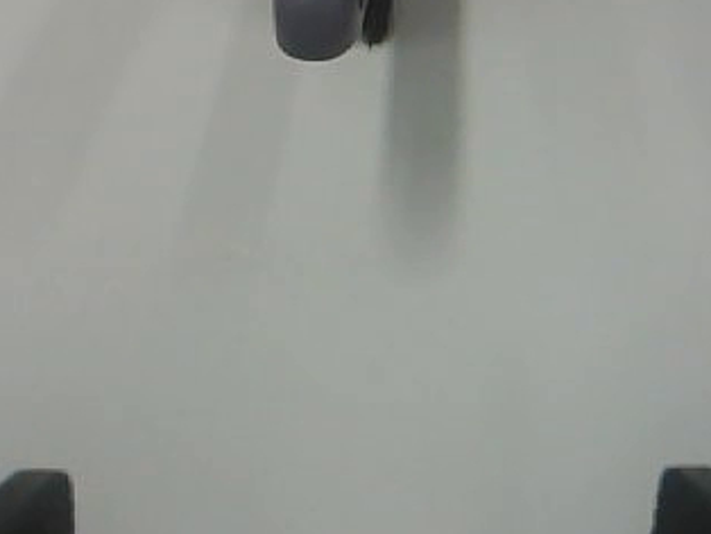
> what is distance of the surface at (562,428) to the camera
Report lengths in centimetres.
About 38.9 centimetres.
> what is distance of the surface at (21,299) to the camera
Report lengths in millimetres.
About 424 millimetres.
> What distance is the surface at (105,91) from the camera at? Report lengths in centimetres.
About 49.4 centimetres.
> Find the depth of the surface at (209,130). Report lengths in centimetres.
About 48.0 centimetres.
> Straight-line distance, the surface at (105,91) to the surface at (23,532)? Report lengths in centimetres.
About 41.4 centimetres.
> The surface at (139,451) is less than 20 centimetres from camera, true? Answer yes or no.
No.
